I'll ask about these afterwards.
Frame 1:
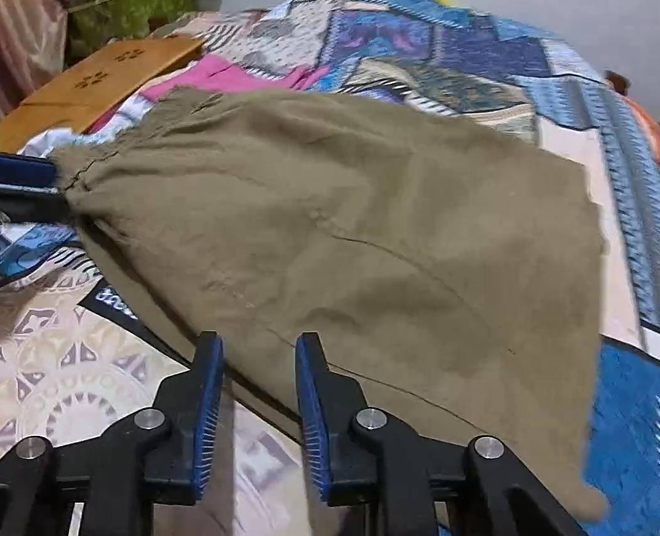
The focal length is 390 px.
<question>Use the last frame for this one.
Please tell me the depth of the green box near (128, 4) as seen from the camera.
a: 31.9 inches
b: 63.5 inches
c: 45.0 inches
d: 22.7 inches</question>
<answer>c: 45.0 inches</answer>
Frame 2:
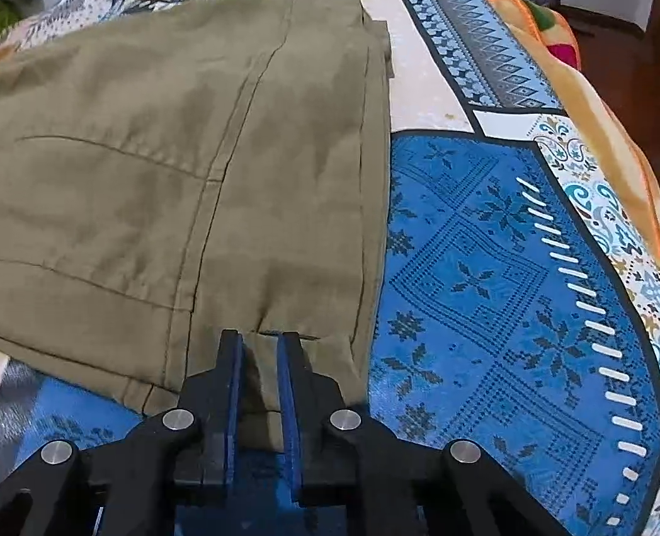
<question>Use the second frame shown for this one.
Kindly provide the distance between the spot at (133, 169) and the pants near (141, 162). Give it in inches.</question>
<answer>0.2 inches</answer>
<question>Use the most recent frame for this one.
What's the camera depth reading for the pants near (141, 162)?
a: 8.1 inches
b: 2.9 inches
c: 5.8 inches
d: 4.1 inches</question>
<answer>c: 5.8 inches</answer>
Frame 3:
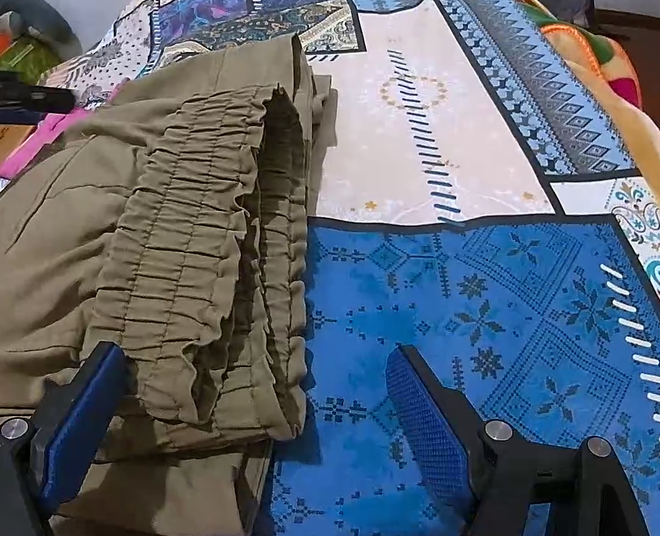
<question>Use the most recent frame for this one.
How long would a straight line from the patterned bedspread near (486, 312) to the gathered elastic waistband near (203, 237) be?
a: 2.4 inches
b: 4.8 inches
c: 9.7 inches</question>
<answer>b: 4.8 inches</answer>
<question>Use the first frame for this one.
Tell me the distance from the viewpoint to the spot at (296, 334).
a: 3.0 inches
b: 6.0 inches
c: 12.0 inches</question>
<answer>b: 6.0 inches</answer>
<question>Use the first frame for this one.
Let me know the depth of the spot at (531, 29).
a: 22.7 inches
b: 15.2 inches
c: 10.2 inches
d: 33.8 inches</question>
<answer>a: 22.7 inches</answer>
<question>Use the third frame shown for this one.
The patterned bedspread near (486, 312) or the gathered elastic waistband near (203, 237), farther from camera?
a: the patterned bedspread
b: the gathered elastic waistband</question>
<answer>a: the patterned bedspread</answer>
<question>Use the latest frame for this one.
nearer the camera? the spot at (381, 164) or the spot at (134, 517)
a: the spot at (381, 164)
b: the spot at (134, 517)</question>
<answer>b: the spot at (134, 517)</answer>
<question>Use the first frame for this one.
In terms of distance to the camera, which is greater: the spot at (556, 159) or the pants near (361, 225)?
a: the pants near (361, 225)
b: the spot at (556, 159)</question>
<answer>b: the spot at (556, 159)</answer>
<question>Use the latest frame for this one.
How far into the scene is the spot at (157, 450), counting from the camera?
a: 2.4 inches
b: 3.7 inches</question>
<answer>b: 3.7 inches</answer>
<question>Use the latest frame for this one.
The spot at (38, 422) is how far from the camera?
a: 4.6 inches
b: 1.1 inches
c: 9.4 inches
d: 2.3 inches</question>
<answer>d: 2.3 inches</answer>
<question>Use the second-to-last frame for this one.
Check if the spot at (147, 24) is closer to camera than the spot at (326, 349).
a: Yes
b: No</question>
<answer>b: No</answer>
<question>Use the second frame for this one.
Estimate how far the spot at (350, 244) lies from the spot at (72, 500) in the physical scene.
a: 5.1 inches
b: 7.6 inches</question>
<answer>a: 5.1 inches</answer>
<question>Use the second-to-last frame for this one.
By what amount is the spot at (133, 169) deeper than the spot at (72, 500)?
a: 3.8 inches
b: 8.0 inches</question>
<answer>a: 3.8 inches</answer>
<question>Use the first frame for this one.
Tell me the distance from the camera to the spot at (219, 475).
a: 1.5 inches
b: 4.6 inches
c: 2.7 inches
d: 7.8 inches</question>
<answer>b: 4.6 inches</answer>
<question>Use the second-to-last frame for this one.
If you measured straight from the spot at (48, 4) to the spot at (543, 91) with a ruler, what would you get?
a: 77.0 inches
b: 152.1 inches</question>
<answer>a: 77.0 inches</answer>
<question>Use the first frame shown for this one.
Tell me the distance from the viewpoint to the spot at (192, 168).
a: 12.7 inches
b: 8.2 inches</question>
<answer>b: 8.2 inches</answer>
